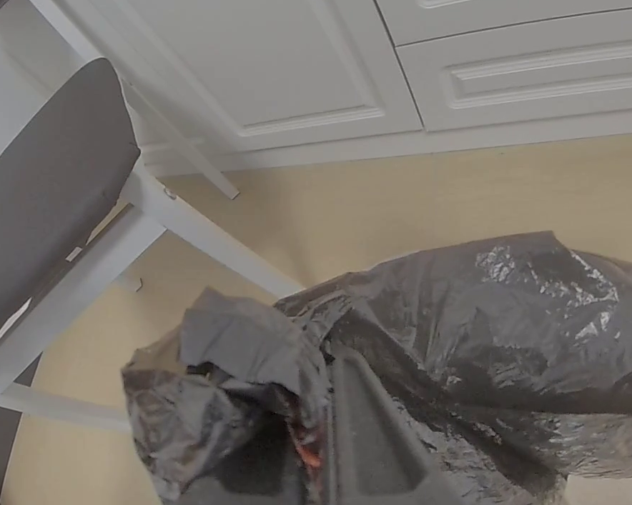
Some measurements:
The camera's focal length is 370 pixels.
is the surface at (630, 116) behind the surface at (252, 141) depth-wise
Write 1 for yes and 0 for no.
0
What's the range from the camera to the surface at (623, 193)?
about 45.9 cm
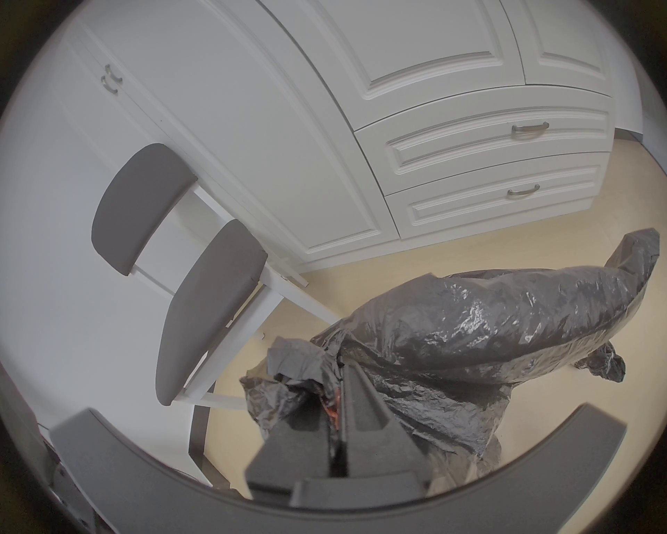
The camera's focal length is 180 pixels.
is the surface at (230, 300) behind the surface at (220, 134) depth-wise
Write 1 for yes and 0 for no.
0
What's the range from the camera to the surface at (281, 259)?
about 77.2 cm
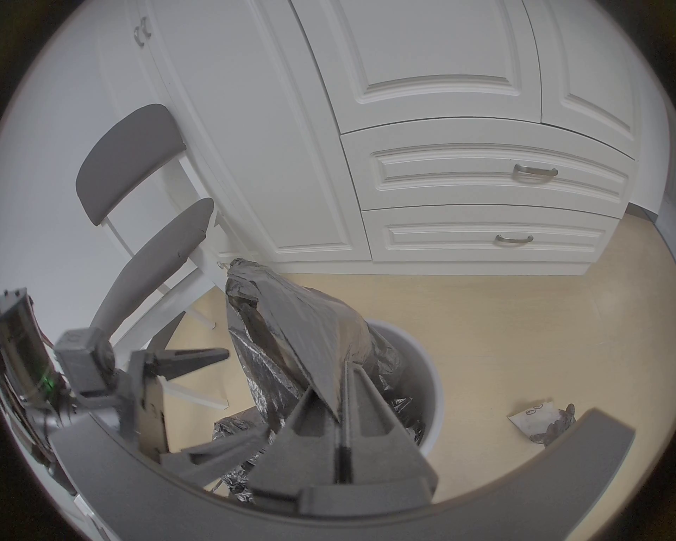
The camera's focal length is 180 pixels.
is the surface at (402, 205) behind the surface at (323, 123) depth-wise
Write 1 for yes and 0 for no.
1
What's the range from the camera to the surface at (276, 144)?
about 35.0 cm
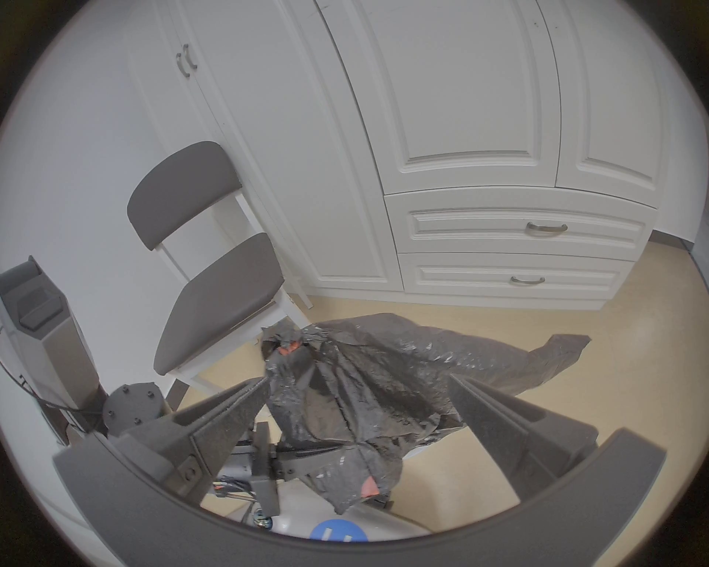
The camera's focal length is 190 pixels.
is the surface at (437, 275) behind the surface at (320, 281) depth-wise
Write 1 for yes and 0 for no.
0
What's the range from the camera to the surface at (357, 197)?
about 46.3 cm
